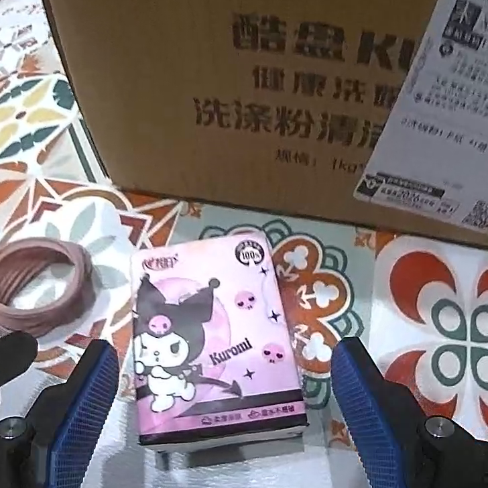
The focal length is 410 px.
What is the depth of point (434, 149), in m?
0.13
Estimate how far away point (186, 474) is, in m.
0.13
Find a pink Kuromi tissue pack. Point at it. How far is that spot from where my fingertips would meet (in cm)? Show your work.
Where the fingertips would meet: pixel (226, 350), depth ~ 12.9 cm
Pink Kuromi tissue pack: pixel (211, 347), depth ~ 12.5 cm
Ahead = object depth - fingertip depth = 12.5 - 12.9 = -0.4 cm
Right of the fingertips ~ -0.5 cm
Down from the fingertips ~ -0.2 cm
Straight-line distance = sqrt(ahead**2 + right**2 + down**2) = sqrt((-0.4)**2 + (-0.5)**2 + (-0.2)**2) = 0.7 cm
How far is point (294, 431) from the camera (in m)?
0.12
